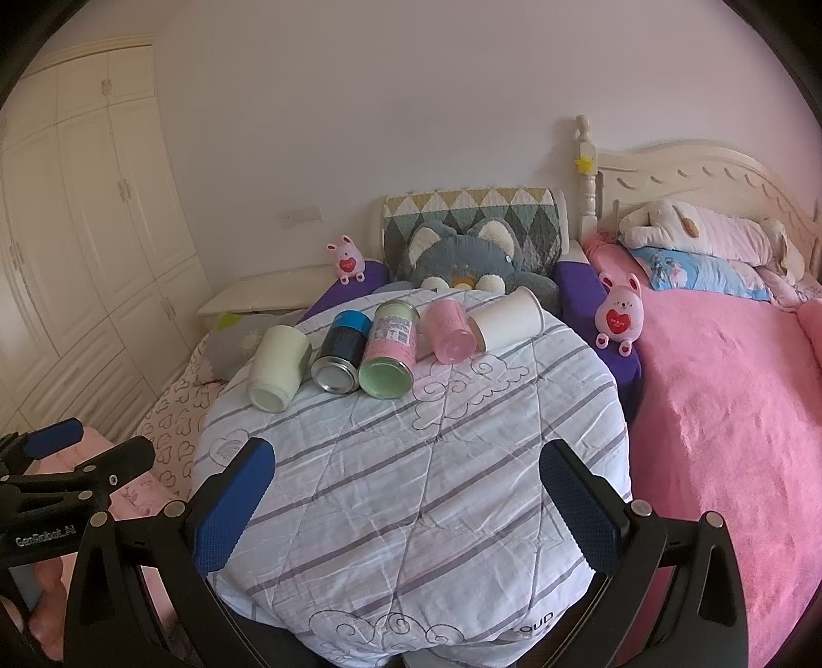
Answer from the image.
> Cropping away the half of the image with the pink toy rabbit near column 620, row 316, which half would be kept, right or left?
left
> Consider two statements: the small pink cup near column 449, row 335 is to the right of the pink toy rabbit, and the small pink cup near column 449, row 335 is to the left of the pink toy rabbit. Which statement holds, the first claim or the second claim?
the second claim
